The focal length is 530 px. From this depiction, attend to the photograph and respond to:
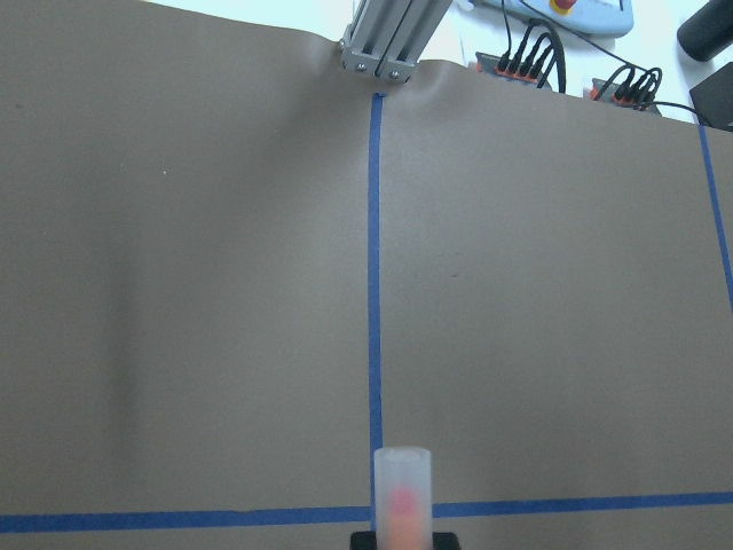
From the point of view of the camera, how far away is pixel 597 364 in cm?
48.1

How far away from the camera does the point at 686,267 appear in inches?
21.54

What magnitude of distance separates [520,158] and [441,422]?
0.877 ft

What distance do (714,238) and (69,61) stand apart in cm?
63.9

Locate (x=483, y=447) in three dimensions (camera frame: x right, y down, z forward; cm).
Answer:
(9.4, 13.6, 42.6)

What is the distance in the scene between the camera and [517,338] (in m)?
0.464

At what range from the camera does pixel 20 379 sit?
1.130ft

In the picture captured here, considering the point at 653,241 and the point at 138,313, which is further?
the point at 653,241

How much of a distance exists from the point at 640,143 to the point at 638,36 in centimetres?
32.4

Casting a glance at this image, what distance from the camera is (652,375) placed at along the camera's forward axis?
19.54 inches

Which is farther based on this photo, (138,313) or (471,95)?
(471,95)

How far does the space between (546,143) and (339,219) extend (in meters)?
0.239

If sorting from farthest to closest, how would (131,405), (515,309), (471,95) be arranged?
(471,95)
(515,309)
(131,405)

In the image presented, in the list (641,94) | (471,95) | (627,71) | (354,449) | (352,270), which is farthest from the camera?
(627,71)

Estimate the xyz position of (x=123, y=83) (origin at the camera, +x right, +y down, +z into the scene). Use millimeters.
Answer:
(-194, -155, 422)

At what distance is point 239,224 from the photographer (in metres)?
0.418

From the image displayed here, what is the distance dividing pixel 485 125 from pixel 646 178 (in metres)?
0.193

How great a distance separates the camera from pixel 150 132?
0.417 meters

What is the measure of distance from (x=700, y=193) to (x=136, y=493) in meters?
0.615

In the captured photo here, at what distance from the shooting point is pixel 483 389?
44.1cm

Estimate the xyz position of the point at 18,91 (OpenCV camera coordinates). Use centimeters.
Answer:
(-26.0, -14.0, 39.6)

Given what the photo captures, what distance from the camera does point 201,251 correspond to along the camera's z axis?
403mm

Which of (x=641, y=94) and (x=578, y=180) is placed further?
(x=641, y=94)
